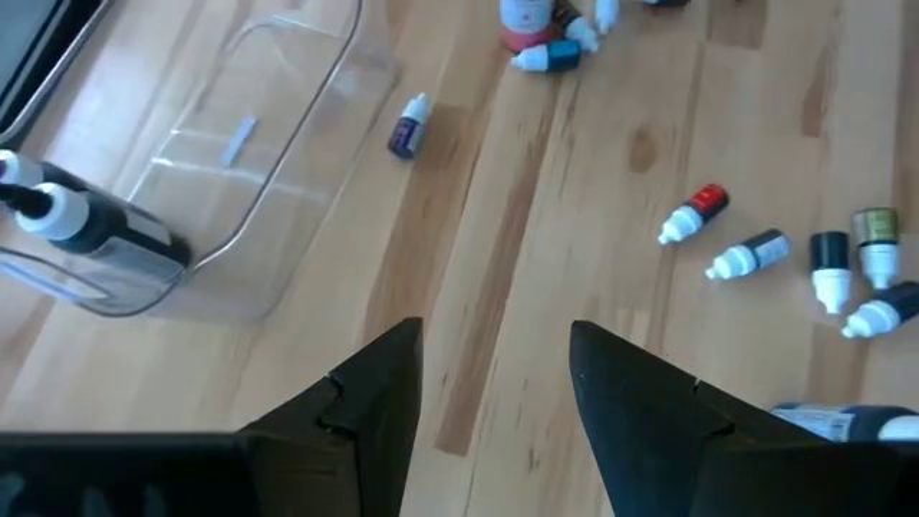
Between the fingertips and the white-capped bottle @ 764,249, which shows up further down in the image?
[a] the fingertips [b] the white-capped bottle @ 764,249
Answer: a
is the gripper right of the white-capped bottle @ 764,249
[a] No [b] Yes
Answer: a
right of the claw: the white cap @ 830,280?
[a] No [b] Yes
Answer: b
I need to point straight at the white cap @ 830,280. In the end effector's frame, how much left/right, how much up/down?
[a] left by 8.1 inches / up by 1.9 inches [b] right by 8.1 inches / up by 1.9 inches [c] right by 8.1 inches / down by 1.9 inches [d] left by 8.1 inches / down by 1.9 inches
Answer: c
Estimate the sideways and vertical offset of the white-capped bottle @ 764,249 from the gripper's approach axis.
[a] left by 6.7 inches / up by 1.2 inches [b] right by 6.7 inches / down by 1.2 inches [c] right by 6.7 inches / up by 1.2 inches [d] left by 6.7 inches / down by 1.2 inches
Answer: b
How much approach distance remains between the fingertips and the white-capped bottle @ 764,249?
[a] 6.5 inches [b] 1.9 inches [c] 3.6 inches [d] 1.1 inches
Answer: a
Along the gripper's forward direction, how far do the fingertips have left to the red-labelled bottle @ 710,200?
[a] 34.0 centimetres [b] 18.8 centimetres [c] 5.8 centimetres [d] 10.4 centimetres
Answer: b
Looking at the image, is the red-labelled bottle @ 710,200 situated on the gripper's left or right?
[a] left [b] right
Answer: b
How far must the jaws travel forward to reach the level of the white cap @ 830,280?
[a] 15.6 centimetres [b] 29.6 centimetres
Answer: a
